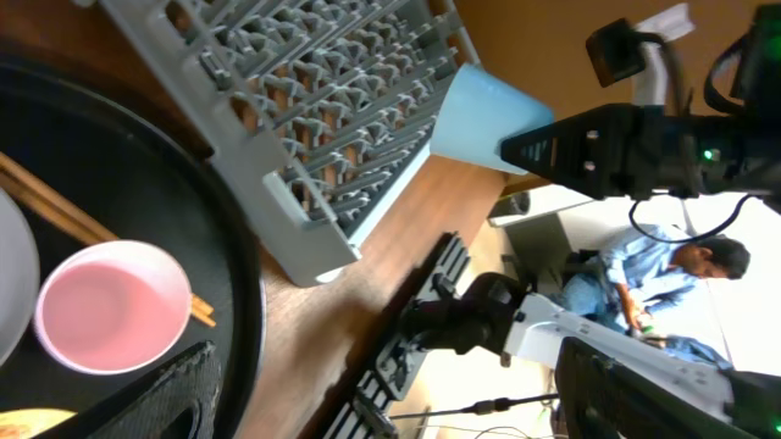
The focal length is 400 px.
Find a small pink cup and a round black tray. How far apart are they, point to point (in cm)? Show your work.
Small pink cup: at (112, 310), depth ≈ 28.5 cm
Round black tray: at (82, 142), depth ≈ 30.5 cm
Difference in the image plane ≈ 13.2 cm
Depth difference = 30.5 − 28.5 = 2.0 cm
Total distance = √(difference in the image plane² + depth difference²) = √(13.2² + 2.0²) = 13.4 cm
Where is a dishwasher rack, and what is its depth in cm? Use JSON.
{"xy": [305, 81], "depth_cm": 49.6}
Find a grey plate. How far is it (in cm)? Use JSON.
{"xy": [20, 281], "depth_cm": 25.4}
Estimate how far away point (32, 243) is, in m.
0.259
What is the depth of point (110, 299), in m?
0.284
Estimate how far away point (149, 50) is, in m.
0.323
